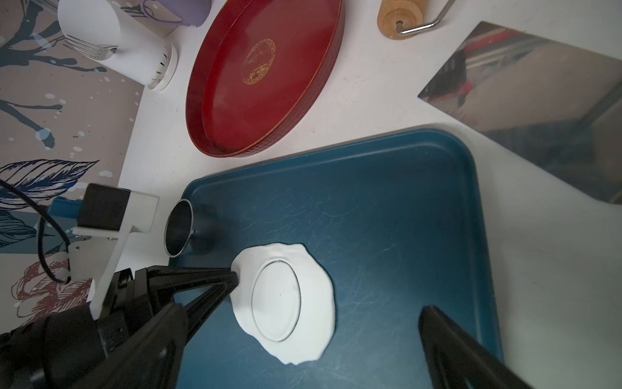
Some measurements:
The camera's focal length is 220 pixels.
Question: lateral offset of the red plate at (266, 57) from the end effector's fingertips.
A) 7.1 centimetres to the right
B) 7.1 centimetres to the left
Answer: B) 7.1 centimetres to the left

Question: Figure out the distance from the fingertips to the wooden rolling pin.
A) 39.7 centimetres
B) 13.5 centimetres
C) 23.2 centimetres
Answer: C) 23.2 centimetres

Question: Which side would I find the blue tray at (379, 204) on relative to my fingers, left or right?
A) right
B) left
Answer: A) right

